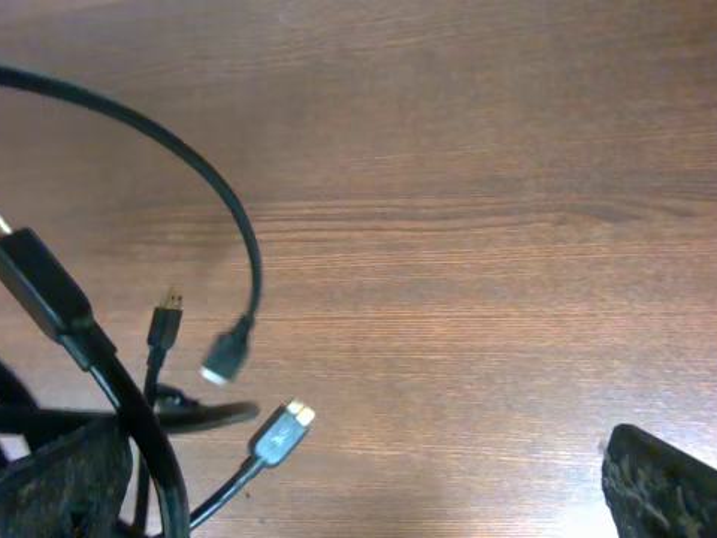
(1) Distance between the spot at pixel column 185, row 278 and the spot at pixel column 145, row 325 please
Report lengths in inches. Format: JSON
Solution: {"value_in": 2.2}
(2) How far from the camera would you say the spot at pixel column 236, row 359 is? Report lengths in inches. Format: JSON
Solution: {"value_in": 16.6}
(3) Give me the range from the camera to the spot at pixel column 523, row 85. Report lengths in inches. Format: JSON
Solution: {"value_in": 16.2}
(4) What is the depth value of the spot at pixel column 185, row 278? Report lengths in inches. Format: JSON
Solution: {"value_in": 17.5}
